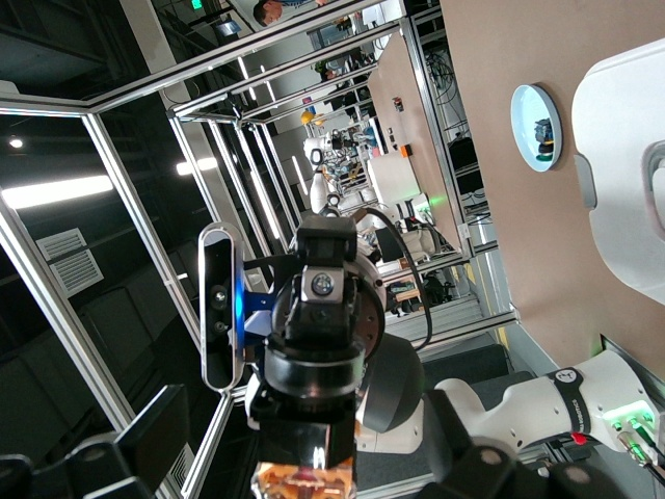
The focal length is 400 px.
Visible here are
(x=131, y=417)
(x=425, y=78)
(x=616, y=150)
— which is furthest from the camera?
(x=425, y=78)

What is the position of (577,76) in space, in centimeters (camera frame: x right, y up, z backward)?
(40.5, 29.2, -66.5)

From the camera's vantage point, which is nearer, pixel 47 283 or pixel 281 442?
pixel 281 442

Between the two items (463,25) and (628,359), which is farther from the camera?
(463,25)

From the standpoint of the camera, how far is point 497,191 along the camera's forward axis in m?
1.265

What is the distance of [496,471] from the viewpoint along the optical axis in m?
0.098

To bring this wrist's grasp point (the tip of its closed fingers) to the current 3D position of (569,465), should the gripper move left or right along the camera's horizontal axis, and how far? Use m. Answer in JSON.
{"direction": "right", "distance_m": 0.069}

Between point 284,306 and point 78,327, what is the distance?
89.0 cm

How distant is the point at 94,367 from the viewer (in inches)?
37.99

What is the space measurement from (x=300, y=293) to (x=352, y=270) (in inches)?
2.21

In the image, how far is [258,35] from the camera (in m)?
1.224

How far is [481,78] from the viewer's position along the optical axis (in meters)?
1.084

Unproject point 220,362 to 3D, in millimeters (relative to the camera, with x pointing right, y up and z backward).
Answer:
(-87, -84, -305)

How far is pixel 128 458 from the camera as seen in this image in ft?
0.366

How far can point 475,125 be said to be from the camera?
1.270 meters

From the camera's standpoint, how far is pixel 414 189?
2.763 metres

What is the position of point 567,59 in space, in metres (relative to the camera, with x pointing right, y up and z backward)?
(0.396, 0.325, -0.677)

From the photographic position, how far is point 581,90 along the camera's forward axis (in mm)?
398

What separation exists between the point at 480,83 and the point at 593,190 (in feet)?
2.579

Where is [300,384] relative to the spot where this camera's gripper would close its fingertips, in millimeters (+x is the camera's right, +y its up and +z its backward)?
(-11, -26, -96)

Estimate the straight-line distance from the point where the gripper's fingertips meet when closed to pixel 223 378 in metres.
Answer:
0.164

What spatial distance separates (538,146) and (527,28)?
0.766 feet

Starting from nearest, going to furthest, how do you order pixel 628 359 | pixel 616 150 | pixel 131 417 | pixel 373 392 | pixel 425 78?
pixel 616 150, pixel 373 392, pixel 628 359, pixel 131 417, pixel 425 78

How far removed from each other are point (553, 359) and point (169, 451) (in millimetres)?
1348

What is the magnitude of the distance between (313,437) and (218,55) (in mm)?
1274

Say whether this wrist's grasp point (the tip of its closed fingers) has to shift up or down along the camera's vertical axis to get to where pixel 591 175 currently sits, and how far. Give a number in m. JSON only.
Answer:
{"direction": "up", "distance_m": 0.142}

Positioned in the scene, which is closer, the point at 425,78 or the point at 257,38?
the point at 257,38
